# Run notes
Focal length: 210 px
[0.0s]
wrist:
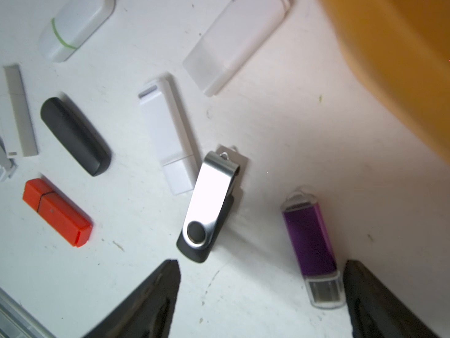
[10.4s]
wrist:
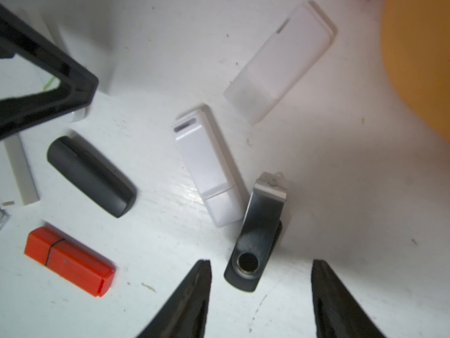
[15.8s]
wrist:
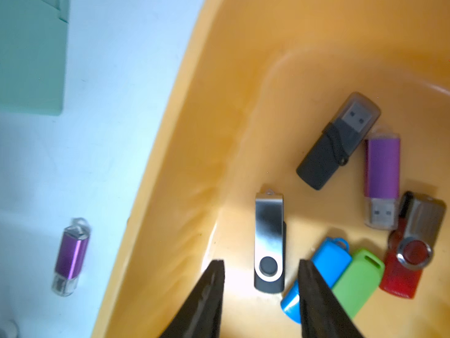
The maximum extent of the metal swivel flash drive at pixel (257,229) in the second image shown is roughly 0.059 m.
